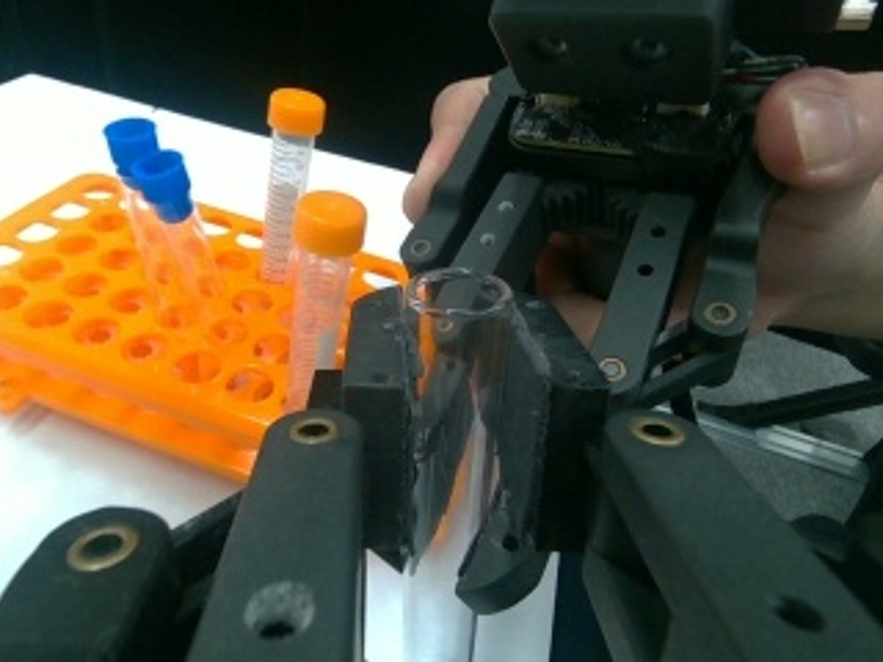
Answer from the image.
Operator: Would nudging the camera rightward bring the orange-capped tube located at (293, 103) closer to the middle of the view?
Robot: no
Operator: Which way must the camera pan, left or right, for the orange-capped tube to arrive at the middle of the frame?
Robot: left
